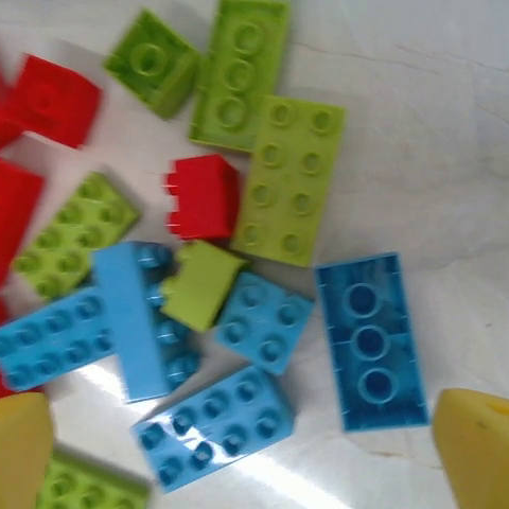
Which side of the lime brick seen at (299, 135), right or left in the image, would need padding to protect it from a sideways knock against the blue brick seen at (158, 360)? left
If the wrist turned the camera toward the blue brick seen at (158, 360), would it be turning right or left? left
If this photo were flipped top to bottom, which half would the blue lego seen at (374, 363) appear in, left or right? right
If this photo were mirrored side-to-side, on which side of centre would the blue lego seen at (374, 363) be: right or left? left
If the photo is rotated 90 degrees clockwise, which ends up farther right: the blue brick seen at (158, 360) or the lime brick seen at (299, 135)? the lime brick
